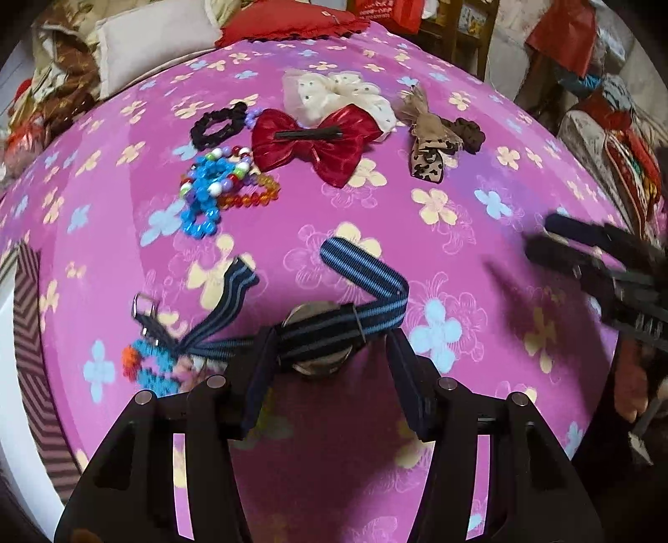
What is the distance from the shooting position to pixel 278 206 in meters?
0.176

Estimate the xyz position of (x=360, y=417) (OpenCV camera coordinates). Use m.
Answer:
(0.016, 0.076, 0.120)

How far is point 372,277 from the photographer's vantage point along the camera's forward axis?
15.0cm

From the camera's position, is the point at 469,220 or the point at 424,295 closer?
the point at 424,295

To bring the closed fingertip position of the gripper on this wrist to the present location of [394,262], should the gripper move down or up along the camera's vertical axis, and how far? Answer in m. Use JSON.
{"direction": "up", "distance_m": 0.042}

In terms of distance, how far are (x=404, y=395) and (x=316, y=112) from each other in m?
0.234

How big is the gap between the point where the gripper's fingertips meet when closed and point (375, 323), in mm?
25

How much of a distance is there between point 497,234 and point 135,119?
463 millimetres

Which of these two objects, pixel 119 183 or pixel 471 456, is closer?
pixel 471 456

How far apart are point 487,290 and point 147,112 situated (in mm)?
461

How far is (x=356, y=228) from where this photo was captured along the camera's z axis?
17.1 centimetres

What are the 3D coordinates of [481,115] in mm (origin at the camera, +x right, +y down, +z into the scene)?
(233, -243, 291)

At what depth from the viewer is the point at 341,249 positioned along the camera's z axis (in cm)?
15.8

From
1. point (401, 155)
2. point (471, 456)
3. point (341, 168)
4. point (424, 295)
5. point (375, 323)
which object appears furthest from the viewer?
point (401, 155)

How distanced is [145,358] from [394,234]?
183 millimetres

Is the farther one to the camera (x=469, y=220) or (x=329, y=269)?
(x=469, y=220)

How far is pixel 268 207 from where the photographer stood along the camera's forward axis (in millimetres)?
175

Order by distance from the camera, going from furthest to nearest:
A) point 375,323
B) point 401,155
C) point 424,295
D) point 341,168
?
1. point 401,155
2. point 341,168
3. point 424,295
4. point 375,323

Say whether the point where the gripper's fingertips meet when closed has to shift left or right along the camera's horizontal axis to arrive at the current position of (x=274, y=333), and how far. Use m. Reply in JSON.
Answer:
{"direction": "left", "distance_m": 0.024}

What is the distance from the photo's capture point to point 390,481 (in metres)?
0.103

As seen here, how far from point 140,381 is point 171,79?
0.504 metres

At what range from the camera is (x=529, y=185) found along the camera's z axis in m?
0.222

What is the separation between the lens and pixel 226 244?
15.9cm

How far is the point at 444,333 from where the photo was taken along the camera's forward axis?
14.3cm

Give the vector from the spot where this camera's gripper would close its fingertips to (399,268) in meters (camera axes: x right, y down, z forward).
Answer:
(0.044, -0.038, 0.030)

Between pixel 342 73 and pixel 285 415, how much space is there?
333 mm

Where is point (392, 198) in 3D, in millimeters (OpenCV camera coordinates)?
(47, -57, 187)
